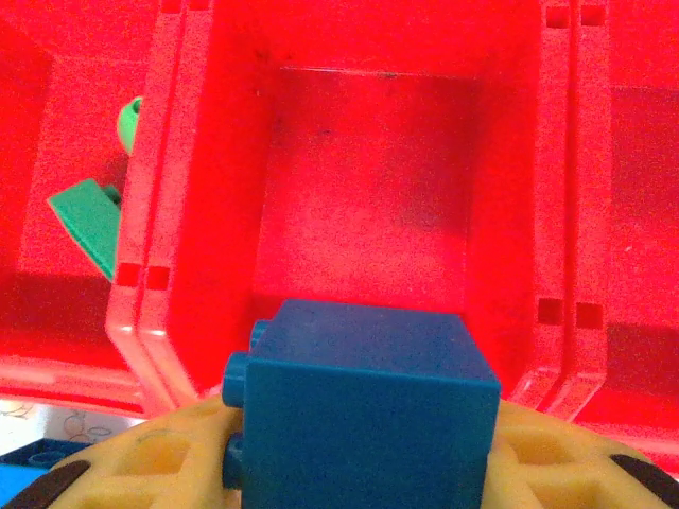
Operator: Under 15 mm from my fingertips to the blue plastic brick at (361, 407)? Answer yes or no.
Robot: no
